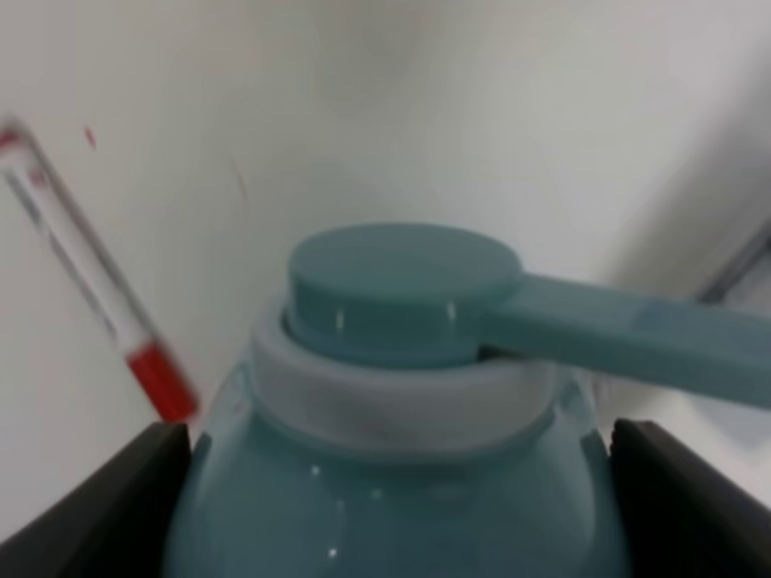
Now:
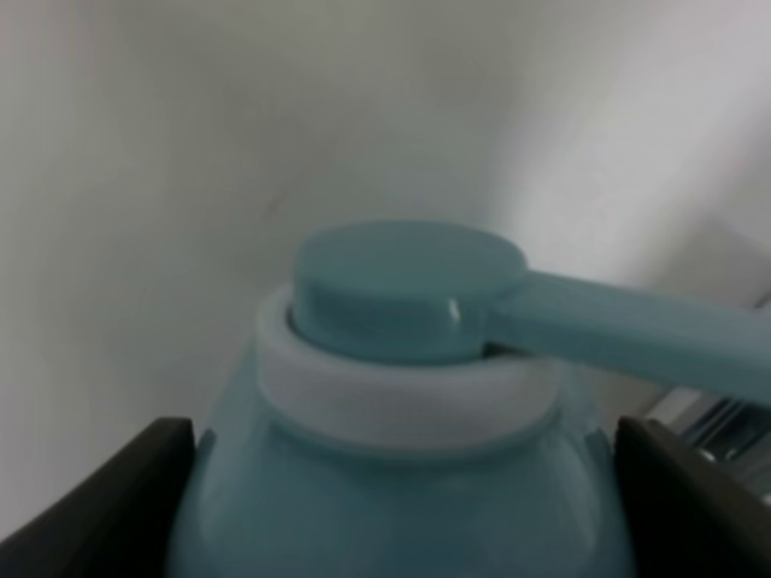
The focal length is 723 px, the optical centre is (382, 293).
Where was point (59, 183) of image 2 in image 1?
[307, 77]
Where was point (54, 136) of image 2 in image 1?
[309, 45]
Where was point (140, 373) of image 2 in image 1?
[341, 211]
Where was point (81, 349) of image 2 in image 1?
[305, 193]
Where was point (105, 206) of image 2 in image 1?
[334, 92]
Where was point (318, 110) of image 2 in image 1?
[477, 28]
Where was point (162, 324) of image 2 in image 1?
[360, 175]
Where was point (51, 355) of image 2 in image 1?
[284, 197]
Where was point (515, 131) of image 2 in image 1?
[606, 43]
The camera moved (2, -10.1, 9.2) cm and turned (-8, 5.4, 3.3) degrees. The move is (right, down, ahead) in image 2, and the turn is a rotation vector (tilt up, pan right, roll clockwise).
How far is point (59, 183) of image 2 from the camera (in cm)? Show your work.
In image 1: (307, 77)
Lens distortion: small
With the camera's turn undone = (307, 77) rotated by (8, -5.4, -3.3) degrees = (215, -36)
Shift in y = -36 - 183 = -219 px
Pixels from centre = -36 - 293 = -329 px
Depth = (focal length * move down - pixels from centre * move ahead) / shift = (723 * (-10.1) - (-329) * 9.2) / (-219) = (-7302.3 - (-3026.8)) / (-219) = -4275.5 / (-219) = 19.5 cm
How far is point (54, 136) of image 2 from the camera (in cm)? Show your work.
In image 1: (309, 45)
Lens distortion: small
With the camera's turn undone = (309, 45) rotated by (8, -5.4, -3.3) degrees = (214, -72)
Shift in y = -72 - 136 = -208 px
Pixels from centre = -72 - 293 = -365 px
Depth = (focal length * move down - pixels from centre * move ahead) / shift = (723 * (-10.1) - (-365) * 9.2) / (-208) = (-7302.3 - (-3358)) / (-208) = -3944.3 / (-208) = 19.0 cm
